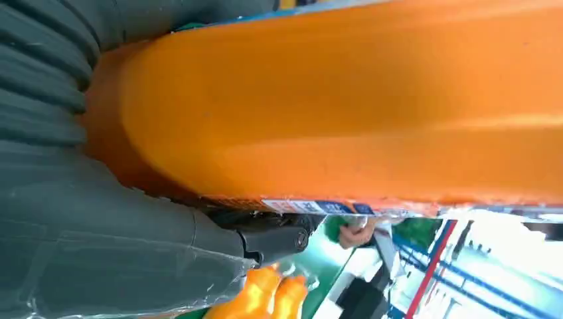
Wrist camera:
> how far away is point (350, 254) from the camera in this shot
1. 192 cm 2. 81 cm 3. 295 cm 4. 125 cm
2
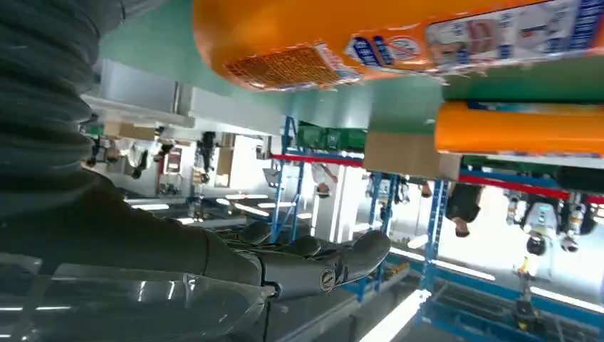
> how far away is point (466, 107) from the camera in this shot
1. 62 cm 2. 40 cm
2
